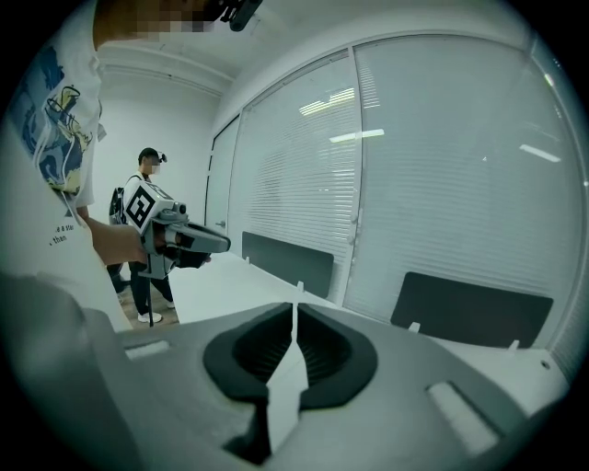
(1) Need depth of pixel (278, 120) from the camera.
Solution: About 84.3 centimeters
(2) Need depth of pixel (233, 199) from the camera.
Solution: About 128.9 centimeters
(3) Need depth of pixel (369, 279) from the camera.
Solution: About 51.2 centimeters
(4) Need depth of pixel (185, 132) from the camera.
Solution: About 157.9 centimeters
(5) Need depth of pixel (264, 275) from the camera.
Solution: About 86.5 centimeters
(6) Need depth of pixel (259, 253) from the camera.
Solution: About 96.1 centimeters
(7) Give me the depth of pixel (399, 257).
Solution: About 43.8 centimeters
